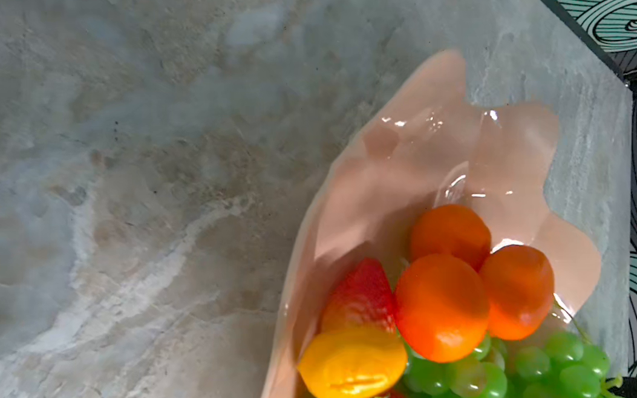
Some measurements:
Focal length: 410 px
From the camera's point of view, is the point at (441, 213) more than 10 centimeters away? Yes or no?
Yes.
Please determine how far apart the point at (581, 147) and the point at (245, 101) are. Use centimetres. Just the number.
39.5
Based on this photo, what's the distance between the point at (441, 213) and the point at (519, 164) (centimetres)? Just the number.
5.8
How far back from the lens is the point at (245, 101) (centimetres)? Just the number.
18.1
